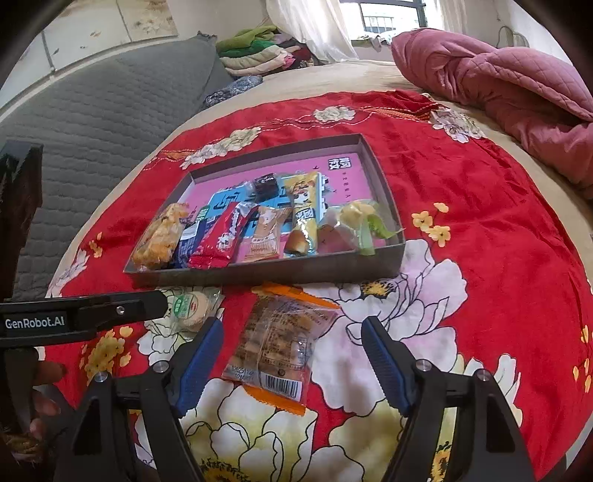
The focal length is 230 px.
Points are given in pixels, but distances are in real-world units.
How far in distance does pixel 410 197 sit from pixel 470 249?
0.087m

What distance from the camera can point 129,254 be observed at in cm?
29.5

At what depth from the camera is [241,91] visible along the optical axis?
1.014 metres

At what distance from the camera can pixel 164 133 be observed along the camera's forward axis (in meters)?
0.793

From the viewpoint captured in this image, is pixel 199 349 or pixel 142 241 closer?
pixel 199 349

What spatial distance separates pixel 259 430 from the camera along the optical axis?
4.67 inches

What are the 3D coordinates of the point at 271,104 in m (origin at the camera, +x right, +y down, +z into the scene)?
(-0.064, -0.454, 0.556)

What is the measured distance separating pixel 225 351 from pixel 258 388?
0.043 metres

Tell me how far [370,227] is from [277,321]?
0.093m

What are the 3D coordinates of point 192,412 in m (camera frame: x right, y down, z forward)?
(-0.076, 0.115, 0.131)

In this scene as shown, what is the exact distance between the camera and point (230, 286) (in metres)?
0.204

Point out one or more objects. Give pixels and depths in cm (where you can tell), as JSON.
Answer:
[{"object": "red floral cloth", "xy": [482, 185], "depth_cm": 20.8}, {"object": "shallow grey box", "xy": [259, 273], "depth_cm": 18.4}, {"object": "green label", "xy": [191, 310], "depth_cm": 17.8}, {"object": "grey mattress", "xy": [93, 111]}, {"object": "rolled pink quilt", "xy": [500, 82]}]

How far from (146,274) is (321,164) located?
0.269 meters

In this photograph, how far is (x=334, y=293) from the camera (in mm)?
177

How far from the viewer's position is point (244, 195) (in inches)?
11.71

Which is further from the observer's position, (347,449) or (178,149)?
(178,149)

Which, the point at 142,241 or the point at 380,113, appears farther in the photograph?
the point at 380,113

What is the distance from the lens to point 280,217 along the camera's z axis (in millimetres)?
225
